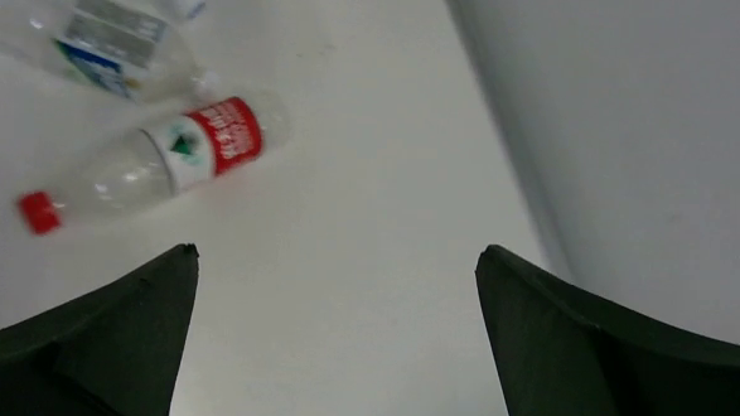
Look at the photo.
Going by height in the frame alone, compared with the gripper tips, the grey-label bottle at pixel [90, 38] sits higher.
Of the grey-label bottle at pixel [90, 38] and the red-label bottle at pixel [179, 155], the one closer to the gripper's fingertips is the red-label bottle.
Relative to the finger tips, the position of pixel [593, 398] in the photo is lower.
